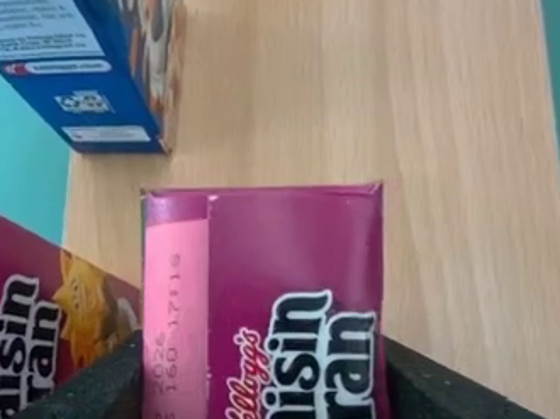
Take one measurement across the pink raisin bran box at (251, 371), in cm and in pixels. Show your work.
Real span ≈ 3.6 cm
Opposite edges: (145, 371), (382, 371)
Apparent span = 382 − 145 = 237 px
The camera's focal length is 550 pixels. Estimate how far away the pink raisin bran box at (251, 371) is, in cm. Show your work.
Distance = focal length × real span ÷ apparent span = 550 × 3.6 ÷ 237 = 8.4 cm
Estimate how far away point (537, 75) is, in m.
0.212
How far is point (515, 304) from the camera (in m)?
0.194
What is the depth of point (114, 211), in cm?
22.9
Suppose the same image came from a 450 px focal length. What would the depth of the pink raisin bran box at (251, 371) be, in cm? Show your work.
Distance = focal length × real span ÷ apparent span = 450 × 3.6 ÷ 237 = 6.8 cm
